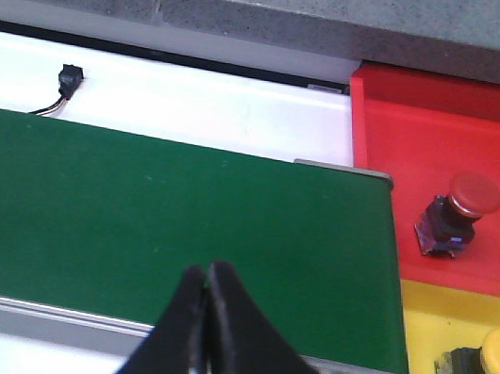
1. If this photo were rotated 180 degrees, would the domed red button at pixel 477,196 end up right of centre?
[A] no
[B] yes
[A]
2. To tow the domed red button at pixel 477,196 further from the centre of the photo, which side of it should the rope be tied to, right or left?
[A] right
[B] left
[A]
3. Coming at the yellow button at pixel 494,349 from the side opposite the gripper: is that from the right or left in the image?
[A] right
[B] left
[A]
